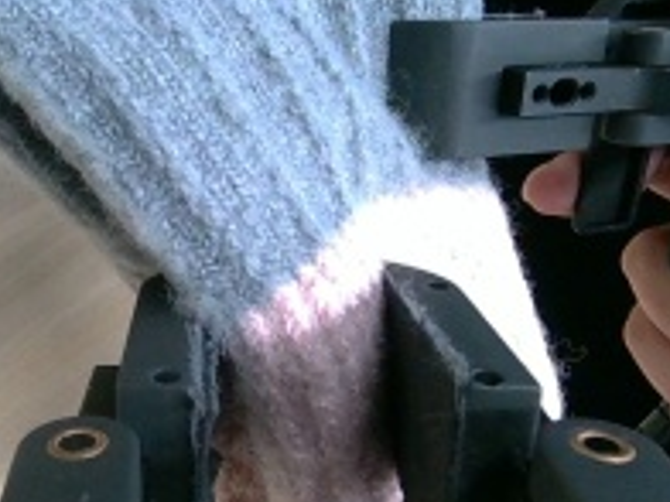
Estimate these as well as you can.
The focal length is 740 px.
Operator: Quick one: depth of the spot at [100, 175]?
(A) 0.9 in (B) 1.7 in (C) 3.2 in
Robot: C
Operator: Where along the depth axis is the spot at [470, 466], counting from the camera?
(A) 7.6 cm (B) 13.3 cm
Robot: A
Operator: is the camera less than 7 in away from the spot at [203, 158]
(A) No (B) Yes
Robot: B
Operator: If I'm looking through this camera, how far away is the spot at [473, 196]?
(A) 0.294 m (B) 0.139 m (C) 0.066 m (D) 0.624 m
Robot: B
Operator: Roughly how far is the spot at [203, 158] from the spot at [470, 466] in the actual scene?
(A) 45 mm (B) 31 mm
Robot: A
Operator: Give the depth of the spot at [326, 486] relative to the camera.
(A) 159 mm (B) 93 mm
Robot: B
